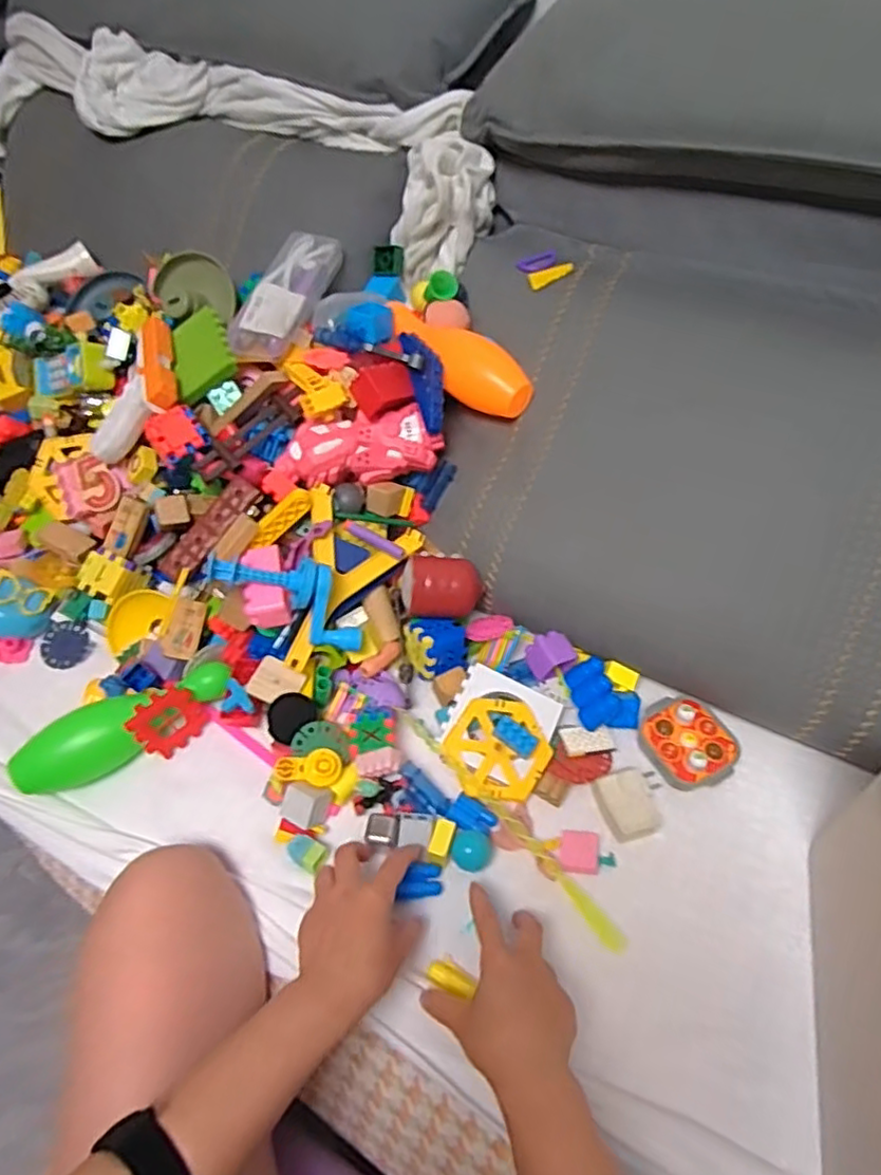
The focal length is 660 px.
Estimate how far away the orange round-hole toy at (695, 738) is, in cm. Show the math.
Edges: (656, 702), (718, 783)
Actual span ≈ 9.7 cm
Apparent span = √((718 - 656)² + (783 - 702)²) = 102 px
Depth = focal length · actual span / apparent span = 660 · 9.7 / 102 = 62.8 cm
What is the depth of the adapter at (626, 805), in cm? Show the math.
Edges: (614, 771), (641, 838)
Actual span ≈ 6.5 cm
Apparent span = √((641 - 614)² + (838 - 771)²) = 72 px
Depth = focal length · actual span / apparent span = 660 · 6.5 / 72 = 59.6 cm
